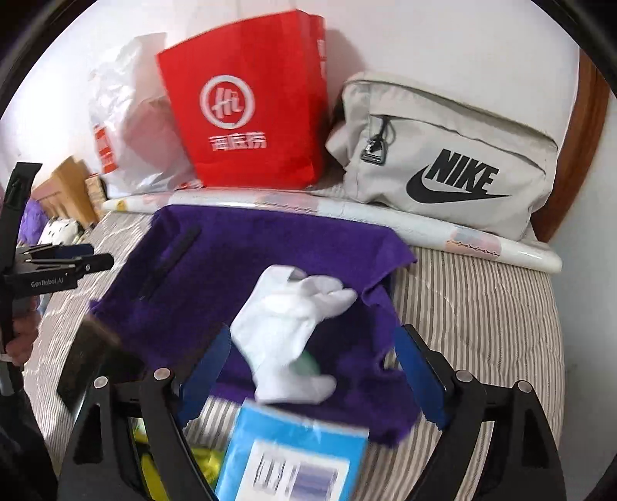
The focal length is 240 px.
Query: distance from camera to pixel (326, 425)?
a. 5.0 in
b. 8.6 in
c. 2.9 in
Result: a
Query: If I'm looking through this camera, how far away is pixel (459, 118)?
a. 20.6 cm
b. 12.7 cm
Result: a
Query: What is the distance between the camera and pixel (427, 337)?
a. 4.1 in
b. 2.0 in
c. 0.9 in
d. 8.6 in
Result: d
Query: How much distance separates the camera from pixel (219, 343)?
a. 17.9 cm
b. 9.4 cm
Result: b
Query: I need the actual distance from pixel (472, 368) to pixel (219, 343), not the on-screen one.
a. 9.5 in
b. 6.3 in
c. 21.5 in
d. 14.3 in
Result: a
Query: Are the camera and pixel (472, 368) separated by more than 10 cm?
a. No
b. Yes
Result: b
